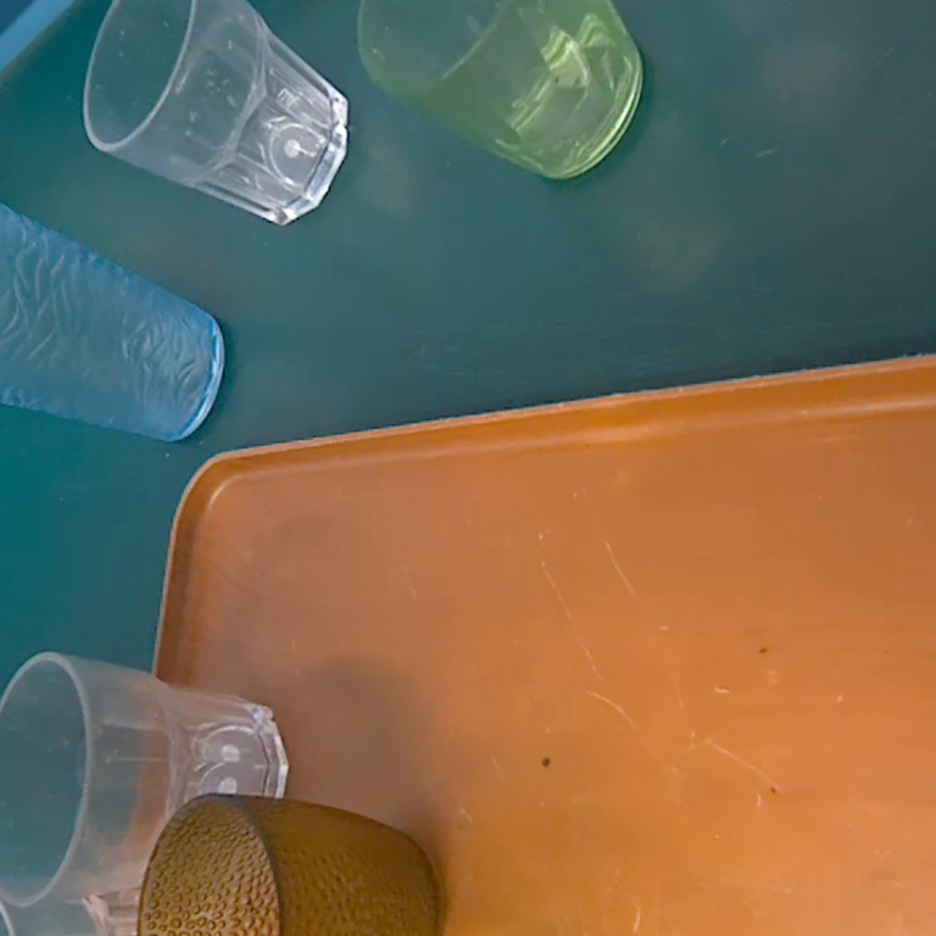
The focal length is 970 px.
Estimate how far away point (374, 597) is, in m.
0.381
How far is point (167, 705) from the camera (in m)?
0.371
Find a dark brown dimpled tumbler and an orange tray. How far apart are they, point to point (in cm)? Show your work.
Dark brown dimpled tumbler: pixel (294, 900), depth ≈ 27.1 cm
Orange tray: pixel (696, 649), depth ≈ 28.9 cm
Offset across the image ≈ 13.3 cm
Depth offset = 28.9 − 27.1 = 1.8 cm
Distance = √(offset across the image² + depth offset²) = √(13.3² + 1.8²) = 13.4 cm
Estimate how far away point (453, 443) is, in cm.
36.7
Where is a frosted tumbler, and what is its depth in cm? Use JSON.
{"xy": [207, 104], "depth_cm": 39.5}
